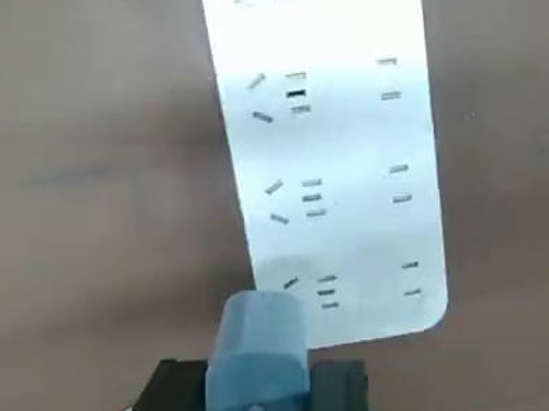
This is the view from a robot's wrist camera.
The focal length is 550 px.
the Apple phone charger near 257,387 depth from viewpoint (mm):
130
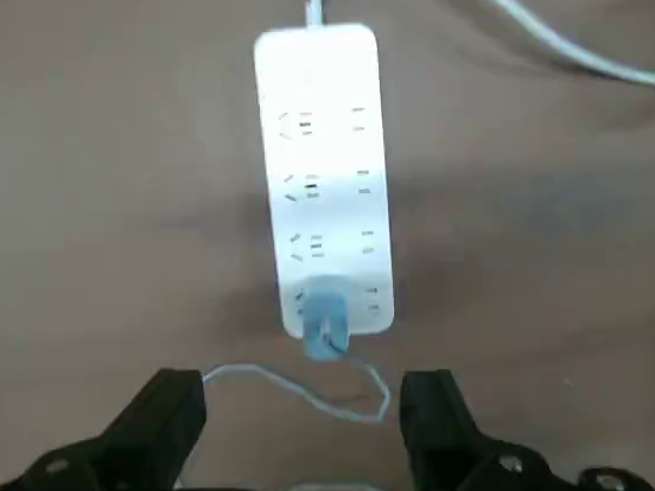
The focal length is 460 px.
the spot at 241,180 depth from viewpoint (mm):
337
